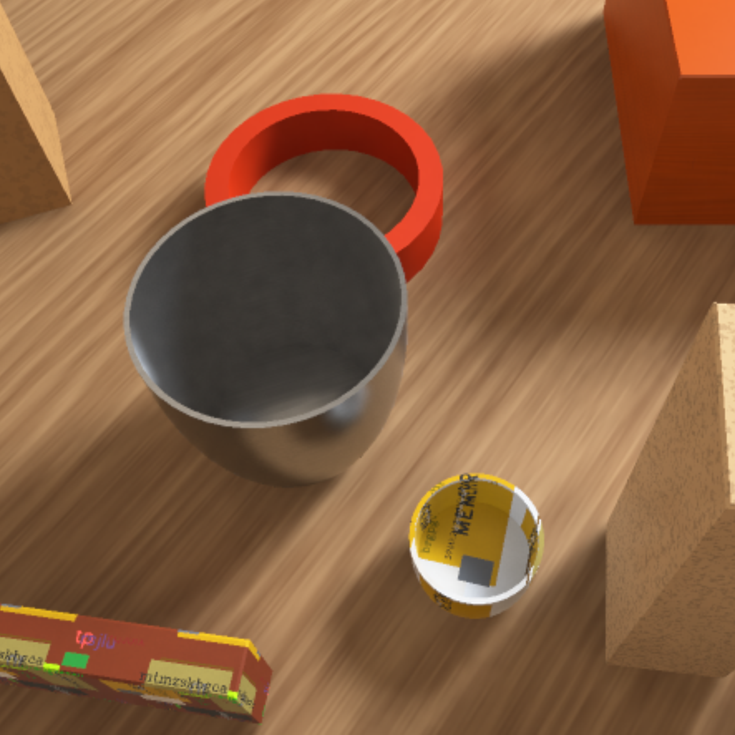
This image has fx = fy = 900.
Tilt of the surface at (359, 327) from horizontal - 74°
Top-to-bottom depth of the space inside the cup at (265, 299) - 72 millimeters
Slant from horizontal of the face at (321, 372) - 0°
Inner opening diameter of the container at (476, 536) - 38 millimeters
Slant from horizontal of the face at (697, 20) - 0°
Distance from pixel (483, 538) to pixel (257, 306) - 114 millimeters
